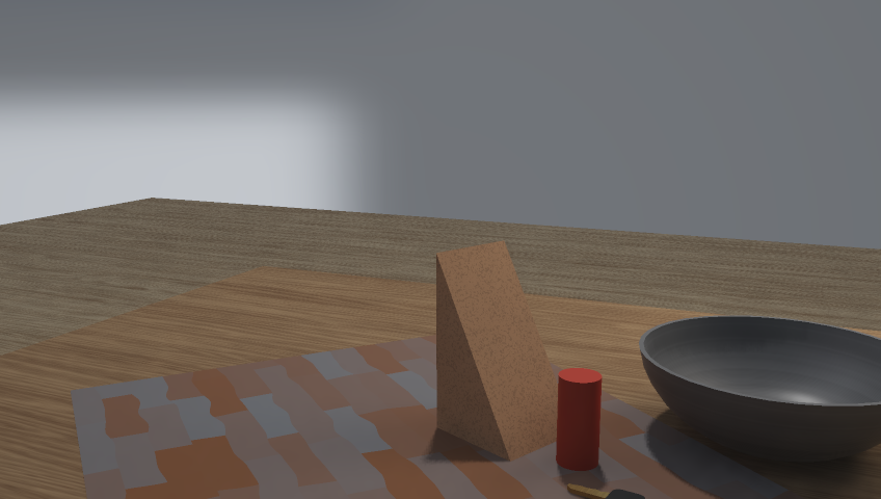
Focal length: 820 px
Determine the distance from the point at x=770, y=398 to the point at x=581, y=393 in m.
approx. 0.175 m
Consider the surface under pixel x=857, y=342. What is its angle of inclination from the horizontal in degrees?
approx. 76°
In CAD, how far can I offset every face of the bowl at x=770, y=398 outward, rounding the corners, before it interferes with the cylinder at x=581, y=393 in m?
approx. 0.037 m
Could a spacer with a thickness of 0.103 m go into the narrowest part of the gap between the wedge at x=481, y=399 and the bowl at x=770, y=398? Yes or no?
no
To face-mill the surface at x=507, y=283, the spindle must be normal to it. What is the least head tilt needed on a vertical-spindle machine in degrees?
approx. 60°
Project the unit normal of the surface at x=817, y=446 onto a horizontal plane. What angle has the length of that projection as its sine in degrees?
approx. 53°
